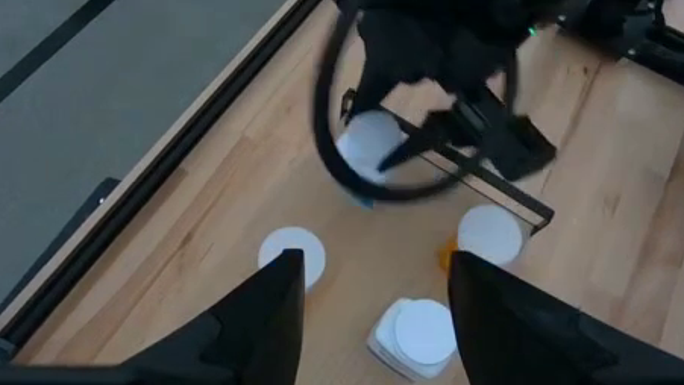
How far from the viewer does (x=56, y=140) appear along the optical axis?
148.0cm

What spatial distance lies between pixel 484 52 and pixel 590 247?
0.41 metres

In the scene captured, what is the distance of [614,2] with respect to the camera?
66.4 cm

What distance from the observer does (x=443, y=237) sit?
0.41m

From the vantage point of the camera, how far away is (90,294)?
0.51m

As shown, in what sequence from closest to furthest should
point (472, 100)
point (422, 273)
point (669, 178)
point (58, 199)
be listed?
point (472, 100)
point (422, 273)
point (669, 178)
point (58, 199)

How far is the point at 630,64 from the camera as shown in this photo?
71.0 centimetres

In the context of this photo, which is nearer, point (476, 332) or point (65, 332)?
point (476, 332)

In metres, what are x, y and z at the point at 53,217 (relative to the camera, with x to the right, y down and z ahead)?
(-0.820, 0.071, 1.384)

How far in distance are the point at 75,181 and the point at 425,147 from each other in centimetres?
139.0

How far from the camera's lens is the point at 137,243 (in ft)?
1.76

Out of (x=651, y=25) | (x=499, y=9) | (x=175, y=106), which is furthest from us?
(x=175, y=106)

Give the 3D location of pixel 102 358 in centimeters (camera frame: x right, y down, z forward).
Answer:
(-23.9, 16.5, 48.5)

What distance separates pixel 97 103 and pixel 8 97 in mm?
279

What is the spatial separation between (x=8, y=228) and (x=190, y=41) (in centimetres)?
80.7

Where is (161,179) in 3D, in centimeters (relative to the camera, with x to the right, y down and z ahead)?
(-20.8, -1.5, 56.3)

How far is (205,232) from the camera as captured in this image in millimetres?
549

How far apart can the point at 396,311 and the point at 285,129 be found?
34.8 cm

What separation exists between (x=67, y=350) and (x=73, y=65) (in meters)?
1.39

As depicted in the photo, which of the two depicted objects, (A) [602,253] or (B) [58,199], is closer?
(A) [602,253]

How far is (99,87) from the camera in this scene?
1569 mm

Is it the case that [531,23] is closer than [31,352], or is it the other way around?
[531,23]

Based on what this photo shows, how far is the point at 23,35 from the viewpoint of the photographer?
1.62 m
